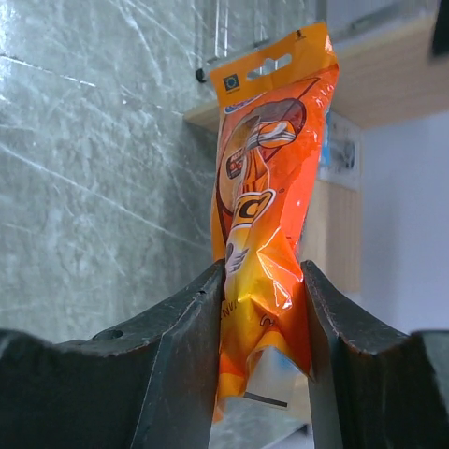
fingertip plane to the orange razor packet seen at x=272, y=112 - 6.7 centimetres
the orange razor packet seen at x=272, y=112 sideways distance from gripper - Right: 0.3 centimetres
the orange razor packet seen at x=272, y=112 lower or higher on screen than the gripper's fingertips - Higher
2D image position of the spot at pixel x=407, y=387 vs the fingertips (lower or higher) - Lower
